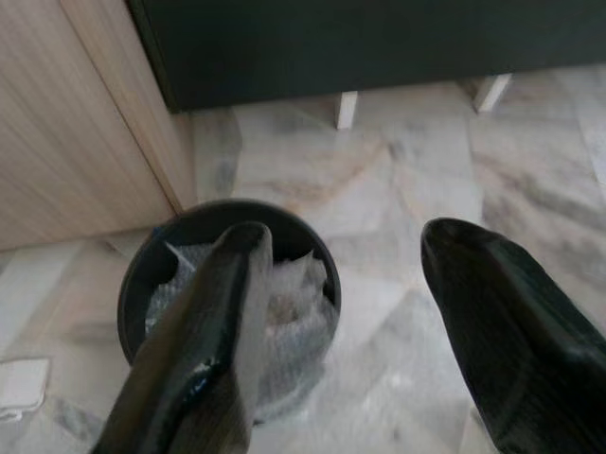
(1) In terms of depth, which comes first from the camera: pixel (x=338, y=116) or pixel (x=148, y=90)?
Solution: Pixel (x=148, y=90).
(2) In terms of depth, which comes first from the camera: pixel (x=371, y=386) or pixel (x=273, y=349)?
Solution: Pixel (x=273, y=349).
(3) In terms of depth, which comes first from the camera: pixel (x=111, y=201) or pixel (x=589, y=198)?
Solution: Pixel (x=111, y=201).
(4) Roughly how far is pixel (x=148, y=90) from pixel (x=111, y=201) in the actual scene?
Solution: Around 23.9 centimeters.
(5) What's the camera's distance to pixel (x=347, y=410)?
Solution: Around 69.3 centimeters.
